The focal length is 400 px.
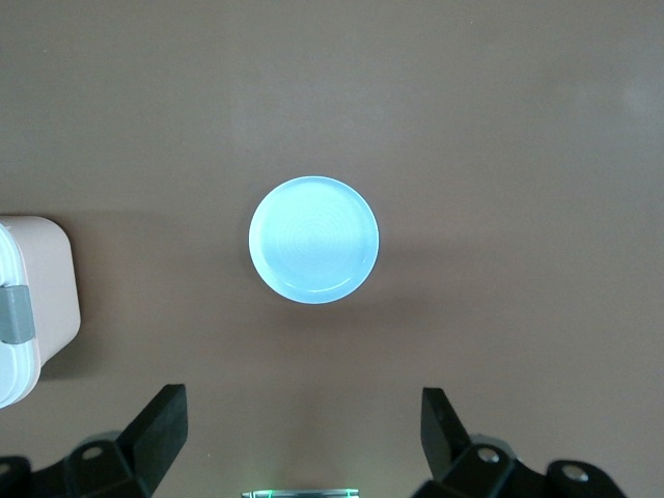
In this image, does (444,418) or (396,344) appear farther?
(396,344)

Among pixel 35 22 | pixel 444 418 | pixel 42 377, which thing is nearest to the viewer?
pixel 444 418

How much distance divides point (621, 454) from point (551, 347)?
24.3 cm

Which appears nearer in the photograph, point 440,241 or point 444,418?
point 444,418

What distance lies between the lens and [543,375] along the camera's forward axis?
0.642 metres

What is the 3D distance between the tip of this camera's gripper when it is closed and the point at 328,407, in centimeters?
51.6

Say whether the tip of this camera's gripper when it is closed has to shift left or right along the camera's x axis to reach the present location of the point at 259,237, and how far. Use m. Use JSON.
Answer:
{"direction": "left", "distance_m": 0.097}

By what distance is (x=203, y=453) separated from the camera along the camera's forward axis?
25.77 inches

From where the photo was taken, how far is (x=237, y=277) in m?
0.599

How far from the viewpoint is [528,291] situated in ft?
2.015

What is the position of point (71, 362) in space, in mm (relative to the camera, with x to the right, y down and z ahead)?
(-410, 174, 618)

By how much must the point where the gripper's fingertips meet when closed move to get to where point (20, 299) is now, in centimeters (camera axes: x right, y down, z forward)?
(-33.6, -0.6, 27.4)

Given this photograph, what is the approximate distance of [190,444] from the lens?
2.134 feet

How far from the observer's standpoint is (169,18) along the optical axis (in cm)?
53.0

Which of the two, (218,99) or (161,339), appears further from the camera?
(161,339)

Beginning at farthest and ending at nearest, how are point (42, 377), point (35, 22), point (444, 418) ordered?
point (42, 377) > point (35, 22) > point (444, 418)

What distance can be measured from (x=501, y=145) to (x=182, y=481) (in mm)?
734

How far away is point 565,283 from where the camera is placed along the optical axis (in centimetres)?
61.4

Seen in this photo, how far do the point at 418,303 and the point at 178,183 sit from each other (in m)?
0.395

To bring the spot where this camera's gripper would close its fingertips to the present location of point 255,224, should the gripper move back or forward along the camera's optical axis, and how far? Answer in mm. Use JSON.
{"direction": "forward", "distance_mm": 407}

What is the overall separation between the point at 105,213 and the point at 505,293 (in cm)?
60.7

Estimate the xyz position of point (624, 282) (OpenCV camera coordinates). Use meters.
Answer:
(0.448, 0.050, 0.616)

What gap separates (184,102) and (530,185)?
507mm

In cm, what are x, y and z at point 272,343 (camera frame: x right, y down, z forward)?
(-9.6, 14.4, 62.0)

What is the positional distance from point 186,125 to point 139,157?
0.081 meters

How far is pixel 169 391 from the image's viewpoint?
14.3cm

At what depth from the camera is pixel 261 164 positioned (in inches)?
22.42
